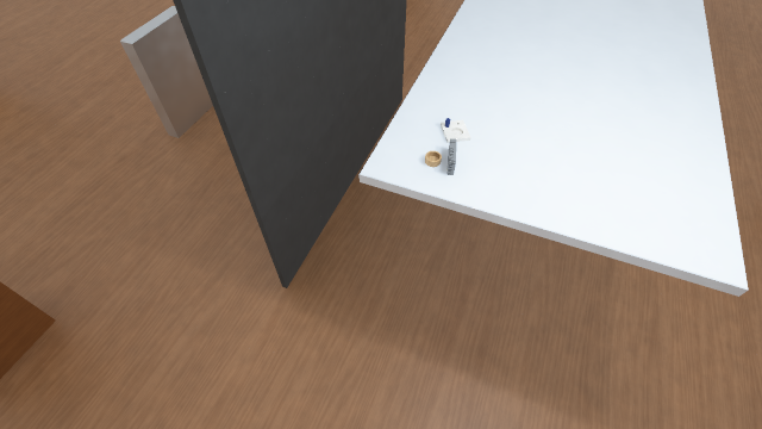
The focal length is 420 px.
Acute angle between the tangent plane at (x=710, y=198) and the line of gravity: 90 degrees
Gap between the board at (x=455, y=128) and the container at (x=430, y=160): 0.058 m
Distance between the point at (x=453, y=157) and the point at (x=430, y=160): 0.055 m
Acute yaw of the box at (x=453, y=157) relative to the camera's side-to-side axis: 82 degrees
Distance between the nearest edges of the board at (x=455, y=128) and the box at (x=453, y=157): 0.028 m
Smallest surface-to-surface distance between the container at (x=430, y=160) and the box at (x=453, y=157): 0.016 m
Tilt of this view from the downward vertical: 38 degrees
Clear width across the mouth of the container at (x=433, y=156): 0.030 m
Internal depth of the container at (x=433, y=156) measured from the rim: 0.013 m
